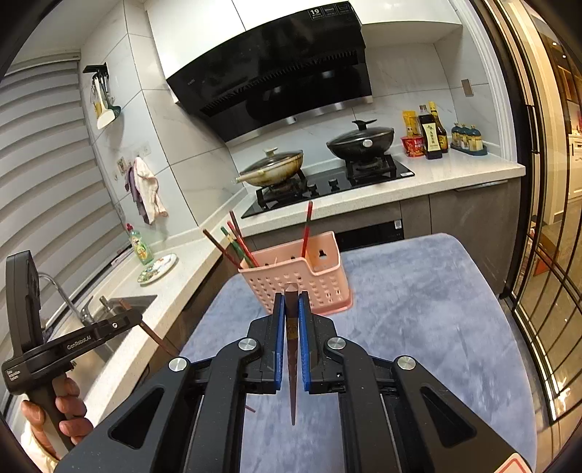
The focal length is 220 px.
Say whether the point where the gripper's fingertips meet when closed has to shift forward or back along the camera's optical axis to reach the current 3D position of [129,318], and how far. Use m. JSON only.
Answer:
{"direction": "forward", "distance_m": 0.050}

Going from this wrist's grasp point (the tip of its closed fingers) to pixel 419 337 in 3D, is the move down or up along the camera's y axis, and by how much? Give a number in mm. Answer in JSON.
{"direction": "down", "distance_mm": 113}

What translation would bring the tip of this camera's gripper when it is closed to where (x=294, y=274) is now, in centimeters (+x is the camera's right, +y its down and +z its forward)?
(0.3, 1.5, 26.2)

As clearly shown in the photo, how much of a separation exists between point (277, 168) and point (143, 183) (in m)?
0.60

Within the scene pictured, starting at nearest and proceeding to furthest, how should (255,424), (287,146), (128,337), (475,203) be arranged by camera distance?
(255,424) → (128,337) → (475,203) → (287,146)

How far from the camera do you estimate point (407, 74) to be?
0.88 meters

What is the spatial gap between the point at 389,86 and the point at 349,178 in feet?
2.18

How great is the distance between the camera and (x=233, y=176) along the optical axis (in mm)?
1315

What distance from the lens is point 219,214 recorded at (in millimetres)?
1080

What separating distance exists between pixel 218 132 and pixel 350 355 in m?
1.34

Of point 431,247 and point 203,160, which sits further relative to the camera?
point 203,160

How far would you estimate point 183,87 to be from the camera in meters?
0.78

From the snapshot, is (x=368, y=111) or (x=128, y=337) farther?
(x=368, y=111)

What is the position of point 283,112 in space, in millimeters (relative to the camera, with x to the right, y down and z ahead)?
(-47, -704, 1061)

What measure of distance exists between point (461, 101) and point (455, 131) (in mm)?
210

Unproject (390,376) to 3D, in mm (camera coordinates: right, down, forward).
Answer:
(33, 44, 61)

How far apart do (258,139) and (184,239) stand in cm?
73.2

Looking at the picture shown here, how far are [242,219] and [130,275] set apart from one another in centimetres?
66.1

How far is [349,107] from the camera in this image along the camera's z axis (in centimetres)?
106.2

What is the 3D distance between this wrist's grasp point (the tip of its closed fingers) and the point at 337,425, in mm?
243

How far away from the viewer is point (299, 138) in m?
1.21

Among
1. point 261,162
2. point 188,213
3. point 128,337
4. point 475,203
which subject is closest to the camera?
point 128,337

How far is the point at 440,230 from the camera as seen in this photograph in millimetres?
747

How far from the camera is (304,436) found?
0.758ft

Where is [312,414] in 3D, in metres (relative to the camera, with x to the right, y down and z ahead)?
(0.029, 0.247, 0.259)

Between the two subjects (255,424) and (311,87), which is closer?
(255,424)

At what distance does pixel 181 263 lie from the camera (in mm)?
788
